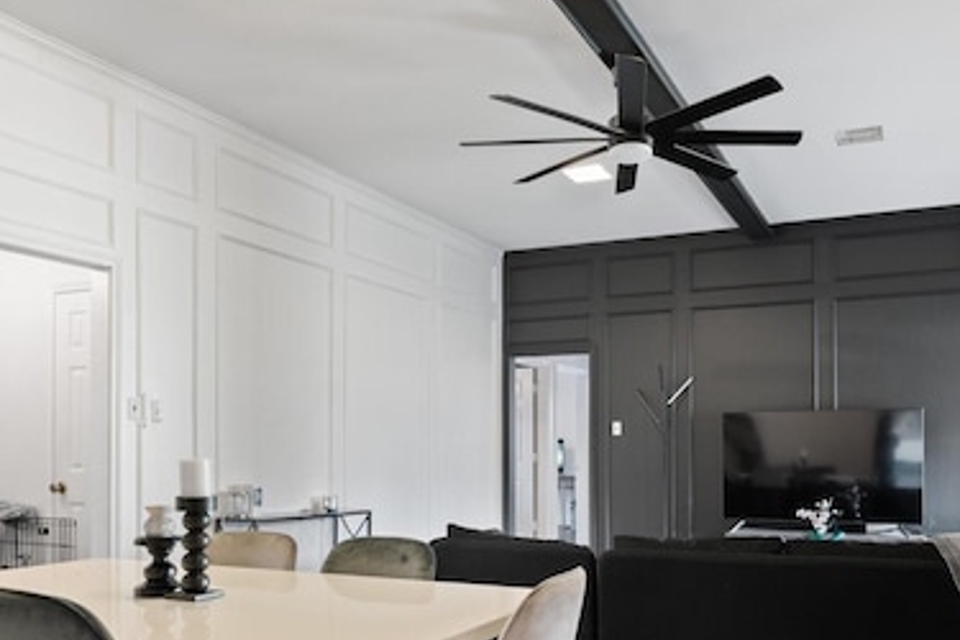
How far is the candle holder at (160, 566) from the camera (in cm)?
232.8
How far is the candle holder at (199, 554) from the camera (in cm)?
229.5
